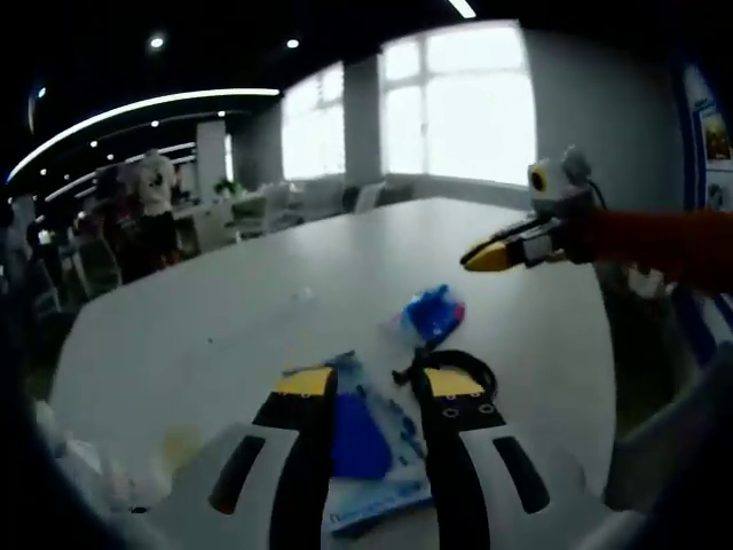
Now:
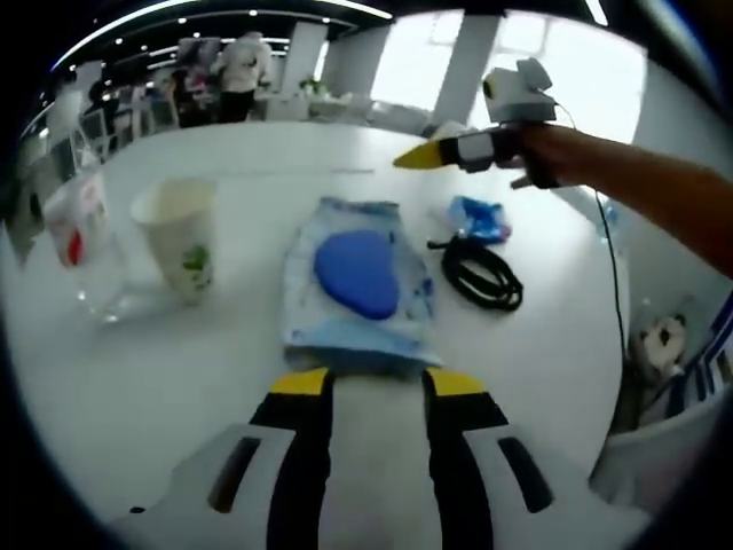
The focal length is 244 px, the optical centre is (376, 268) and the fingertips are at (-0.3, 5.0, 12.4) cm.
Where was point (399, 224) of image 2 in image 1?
[362, 373]
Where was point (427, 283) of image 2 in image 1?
[407, 421]
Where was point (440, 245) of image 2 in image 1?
[405, 374]
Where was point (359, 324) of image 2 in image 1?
[369, 488]
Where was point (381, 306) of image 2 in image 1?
[380, 463]
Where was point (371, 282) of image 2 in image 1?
[365, 444]
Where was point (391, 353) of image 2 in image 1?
[399, 505]
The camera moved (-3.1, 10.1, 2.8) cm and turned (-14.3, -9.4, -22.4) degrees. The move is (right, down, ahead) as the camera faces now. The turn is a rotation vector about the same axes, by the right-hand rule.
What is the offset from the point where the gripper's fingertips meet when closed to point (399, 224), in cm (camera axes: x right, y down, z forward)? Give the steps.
In image 1: (362, 373)
Lens distortion: too large to triangulate
Depth by eye ≈ 28.4 cm
Right of the camera = (x - centre x) · depth / focal length = (399 - 376) · 28.4 / 244 = 2.7 cm
Down from the camera = (y - centre y) · depth / focal length = (224 - 268) · 28.4 / 244 = -5.1 cm
From the fingertips = (right, down, depth) - fingertips = (2.7, -5.1, 28.4) - (-0.3, 5.0, 12.4) = (3.0, -10.1, 16.0) cm
Is that point where the fingertips would close? no
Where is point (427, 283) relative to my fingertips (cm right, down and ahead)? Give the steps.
In image 1: (407, 421)
Lens distortion: too large to triangulate
Depth by eye ≈ 22.3 cm
Right of the camera = (x - centre x) · depth / focal length = (427 - 376) · 22.3 / 244 = 4.7 cm
Down from the camera = (y - centre y) · depth / focal length = (283 - 268) · 22.3 / 244 = 1.4 cm
From the fingertips = (right, down, depth) - fingertips = (4.7, 1.4, 22.3) - (-0.3, 5.0, 12.4) = (5.0, -3.6, 9.9) cm
Is that point where the fingertips would close? no
